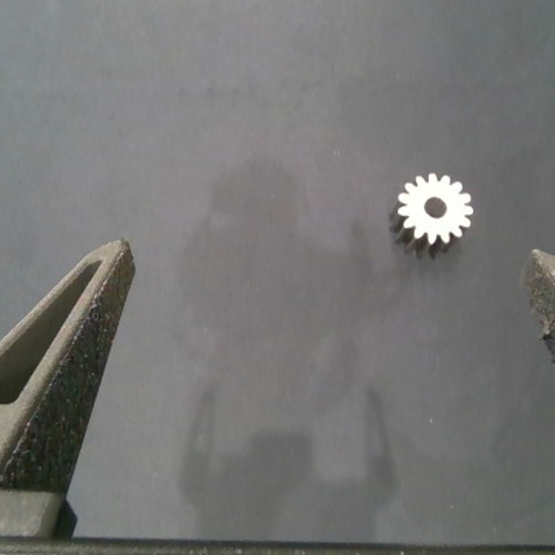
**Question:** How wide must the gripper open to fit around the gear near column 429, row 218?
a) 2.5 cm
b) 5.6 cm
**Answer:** b

